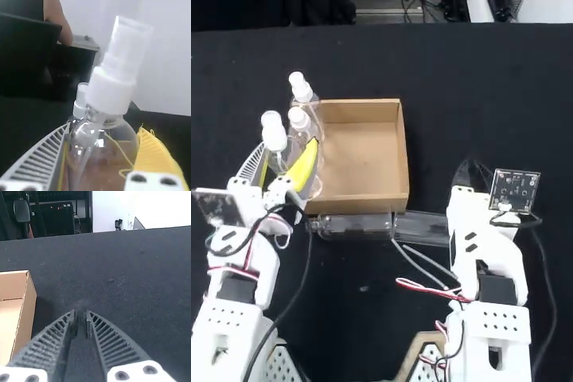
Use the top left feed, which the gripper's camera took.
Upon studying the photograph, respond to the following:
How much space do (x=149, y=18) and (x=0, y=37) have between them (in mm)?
884

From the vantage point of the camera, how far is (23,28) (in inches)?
21.58

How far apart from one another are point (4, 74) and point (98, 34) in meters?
1.041

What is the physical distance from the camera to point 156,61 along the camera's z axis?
3.422ft

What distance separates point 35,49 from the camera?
23.45 inches

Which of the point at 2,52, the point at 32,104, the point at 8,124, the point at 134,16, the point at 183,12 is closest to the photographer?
the point at 8,124

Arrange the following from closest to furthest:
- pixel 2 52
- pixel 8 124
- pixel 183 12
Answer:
1. pixel 8 124
2. pixel 2 52
3. pixel 183 12

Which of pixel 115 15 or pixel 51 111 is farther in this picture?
pixel 115 15

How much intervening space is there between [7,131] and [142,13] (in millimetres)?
1109

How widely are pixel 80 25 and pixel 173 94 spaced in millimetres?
942

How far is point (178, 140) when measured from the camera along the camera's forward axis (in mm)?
469

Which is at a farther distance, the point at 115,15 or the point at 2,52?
the point at 115,15

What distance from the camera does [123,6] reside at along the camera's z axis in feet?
4.282

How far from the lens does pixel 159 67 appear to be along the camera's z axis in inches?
40.10

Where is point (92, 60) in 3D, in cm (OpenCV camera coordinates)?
(-2.4, -28.4, 147.1)

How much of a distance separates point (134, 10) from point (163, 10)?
0.264 metres

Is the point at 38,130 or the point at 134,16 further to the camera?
the point at 134,16

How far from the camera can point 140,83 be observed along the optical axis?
3.856ft

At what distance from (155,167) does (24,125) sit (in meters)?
0.333

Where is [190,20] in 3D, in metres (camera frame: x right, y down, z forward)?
(0.444, -0.351, 0.852)

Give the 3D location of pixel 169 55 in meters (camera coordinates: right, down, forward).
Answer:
(0.390, -0.213, 0.958)

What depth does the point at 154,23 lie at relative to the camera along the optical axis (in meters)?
1.060

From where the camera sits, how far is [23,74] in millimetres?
635
